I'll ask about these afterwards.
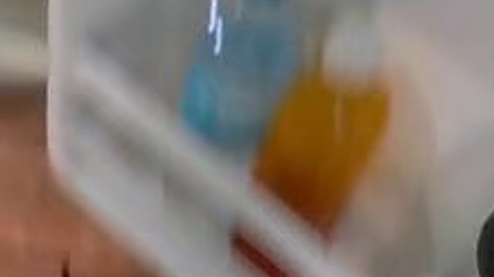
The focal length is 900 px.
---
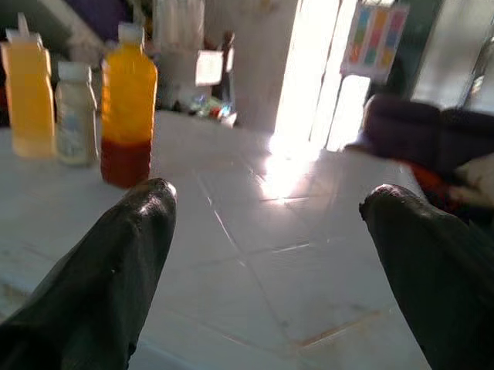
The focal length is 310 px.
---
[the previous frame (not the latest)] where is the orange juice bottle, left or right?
right

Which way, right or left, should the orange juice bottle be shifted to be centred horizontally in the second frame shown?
right

